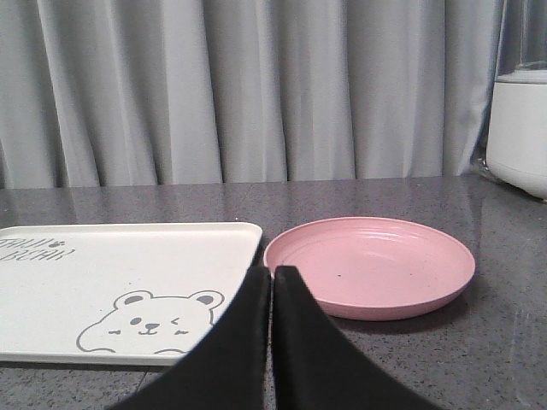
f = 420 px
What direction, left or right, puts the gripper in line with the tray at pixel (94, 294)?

Left.

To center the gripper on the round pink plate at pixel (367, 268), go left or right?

Right.

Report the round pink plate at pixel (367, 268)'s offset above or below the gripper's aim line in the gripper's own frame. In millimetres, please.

158 mm down.

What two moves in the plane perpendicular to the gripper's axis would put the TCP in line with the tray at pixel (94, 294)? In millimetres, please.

175 mm left and 177 mm down.

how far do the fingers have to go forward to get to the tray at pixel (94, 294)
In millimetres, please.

Approx. 260 mm.

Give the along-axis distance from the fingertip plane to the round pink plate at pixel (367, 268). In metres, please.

Approx. 0.274 m.

